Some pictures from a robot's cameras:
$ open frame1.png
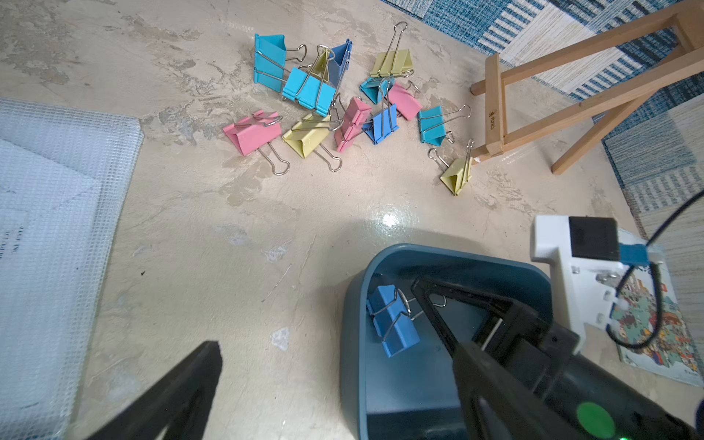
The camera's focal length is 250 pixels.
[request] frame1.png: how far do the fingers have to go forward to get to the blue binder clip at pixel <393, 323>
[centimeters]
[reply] about 9.2 centimetres
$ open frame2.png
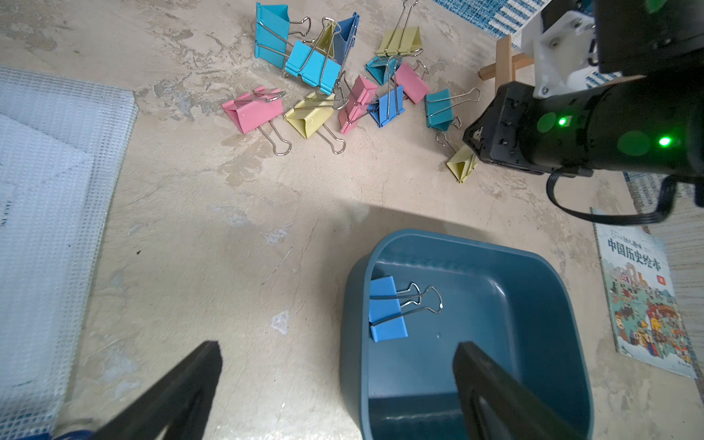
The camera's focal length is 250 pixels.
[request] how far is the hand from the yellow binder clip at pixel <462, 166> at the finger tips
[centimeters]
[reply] about 31.7 centimetres
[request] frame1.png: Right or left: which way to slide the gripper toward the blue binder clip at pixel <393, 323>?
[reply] right
